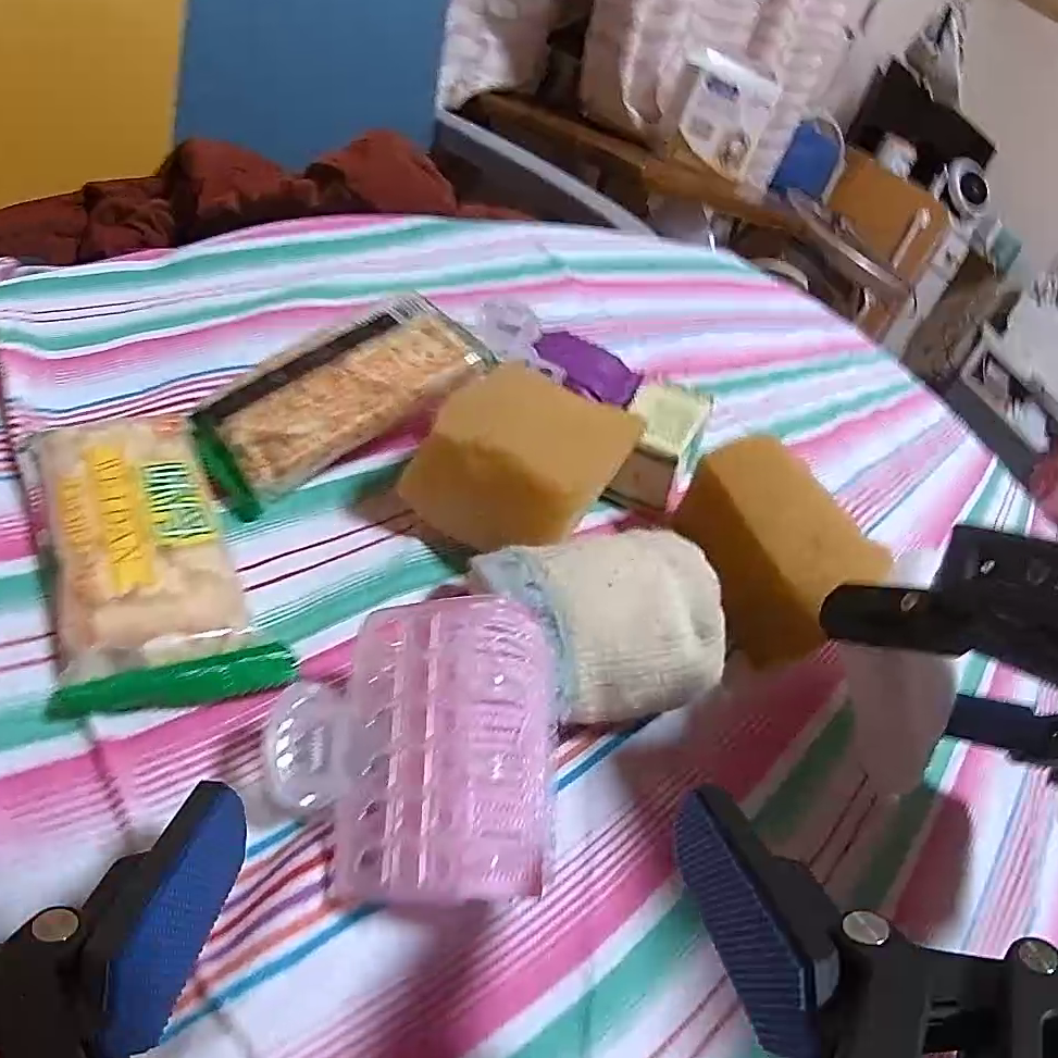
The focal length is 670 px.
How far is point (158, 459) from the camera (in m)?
0.182
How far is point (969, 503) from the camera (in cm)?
41.2
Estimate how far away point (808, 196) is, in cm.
142.8
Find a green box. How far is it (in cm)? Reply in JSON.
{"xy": [664, 445], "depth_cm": 24.6}
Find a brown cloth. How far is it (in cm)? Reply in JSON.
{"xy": [94, 227], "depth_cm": 49.3}
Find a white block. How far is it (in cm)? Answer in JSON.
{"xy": [904, 689], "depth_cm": 16.4}
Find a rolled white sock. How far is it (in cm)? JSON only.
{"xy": [637, 624], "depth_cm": 16.9}
